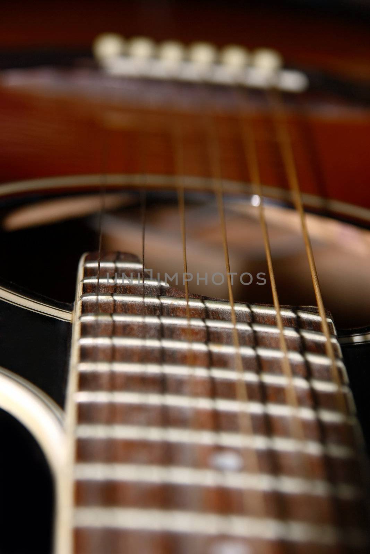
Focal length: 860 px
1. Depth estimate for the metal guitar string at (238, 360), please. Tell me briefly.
Depth: 17.6 centimetres.
